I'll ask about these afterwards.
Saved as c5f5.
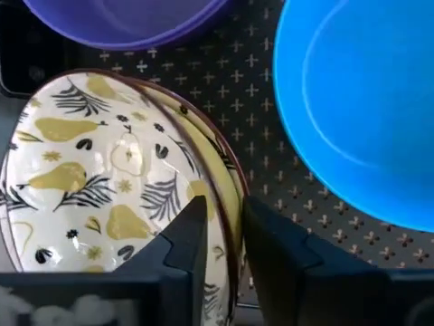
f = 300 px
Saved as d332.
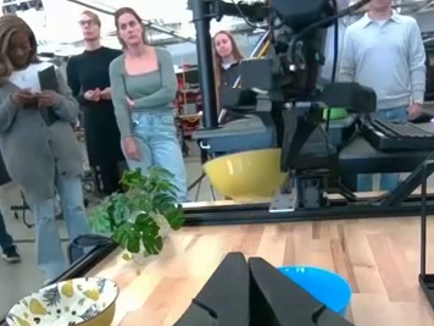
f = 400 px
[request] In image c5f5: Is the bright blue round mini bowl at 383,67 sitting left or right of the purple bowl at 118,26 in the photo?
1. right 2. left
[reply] 1
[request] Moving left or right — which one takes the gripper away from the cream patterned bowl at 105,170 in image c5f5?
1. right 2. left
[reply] 1
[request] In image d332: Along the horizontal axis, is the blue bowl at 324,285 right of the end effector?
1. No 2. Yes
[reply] 2
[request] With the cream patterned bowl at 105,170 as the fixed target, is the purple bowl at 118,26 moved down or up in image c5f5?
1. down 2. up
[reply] 1
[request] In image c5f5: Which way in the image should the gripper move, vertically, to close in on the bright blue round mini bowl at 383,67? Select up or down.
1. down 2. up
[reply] 2
